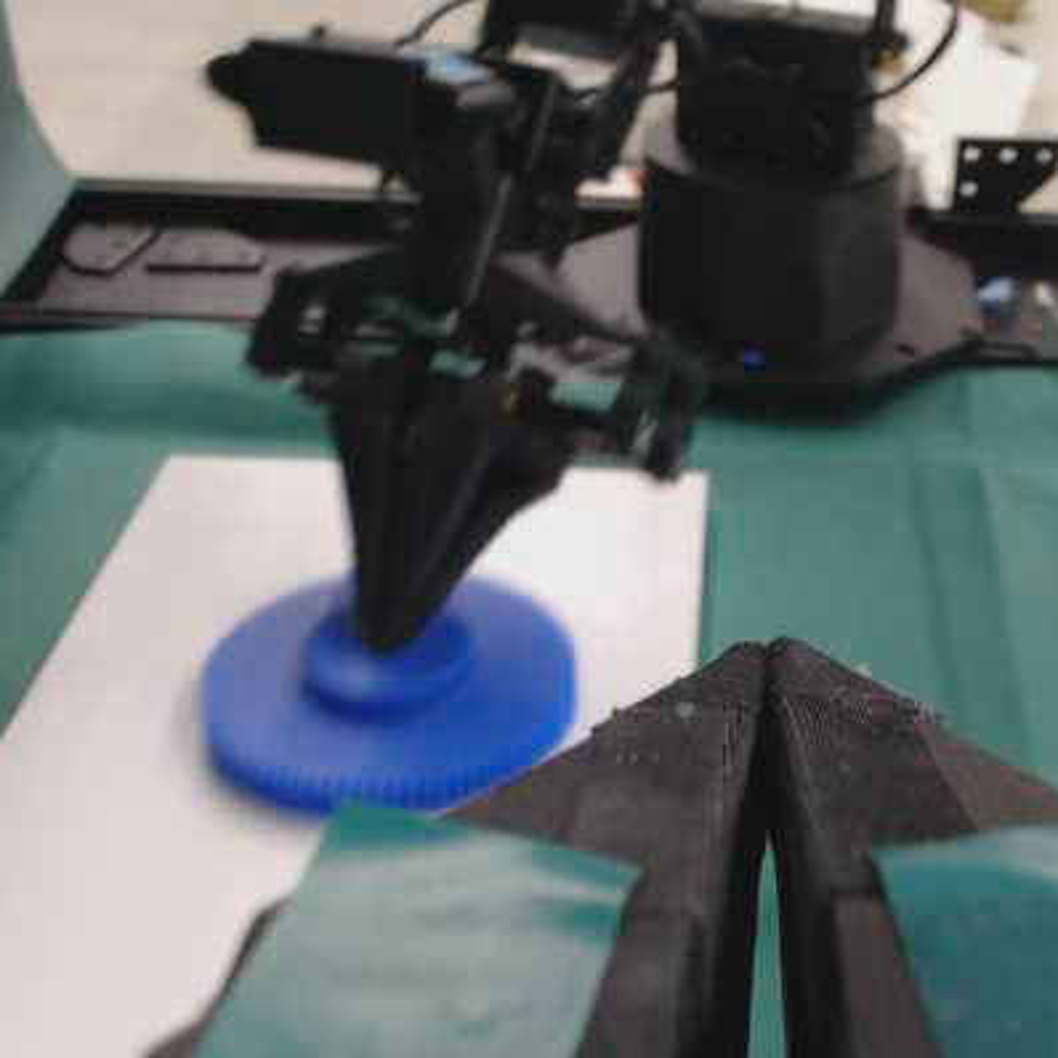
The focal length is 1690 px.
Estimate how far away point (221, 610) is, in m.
0.59
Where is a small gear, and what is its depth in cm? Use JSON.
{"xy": [506, 708], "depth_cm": 52.4}
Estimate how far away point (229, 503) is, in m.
0.65
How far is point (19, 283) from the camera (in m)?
0.82
